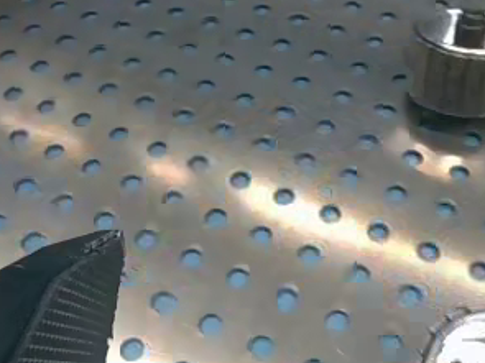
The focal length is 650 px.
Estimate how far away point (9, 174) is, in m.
0.22
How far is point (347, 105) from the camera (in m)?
0.24
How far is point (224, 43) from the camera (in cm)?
25.9
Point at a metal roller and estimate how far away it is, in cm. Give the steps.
Pixel: (466, 55)
Opposite edges: (456, 115), (471, 11)
Size in the image = sqrt((471 - 456)^2 + (115 - 11)^2) = 105 px
Actual size: about 3.5 cm
Depth = focal length * actual size / size in the image = 650 * 3.5 / 105 = 21.7 cm
